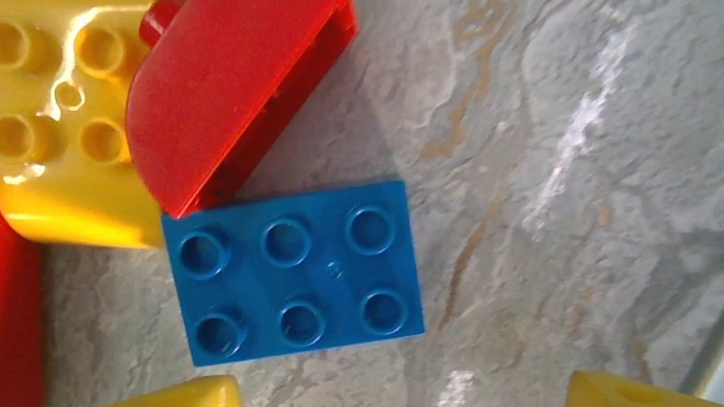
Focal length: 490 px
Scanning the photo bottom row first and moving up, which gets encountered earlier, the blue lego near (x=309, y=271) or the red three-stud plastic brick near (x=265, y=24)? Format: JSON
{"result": "the blue lego"}
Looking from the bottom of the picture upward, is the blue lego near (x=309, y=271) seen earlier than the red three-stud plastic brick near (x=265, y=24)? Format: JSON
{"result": "yes"}
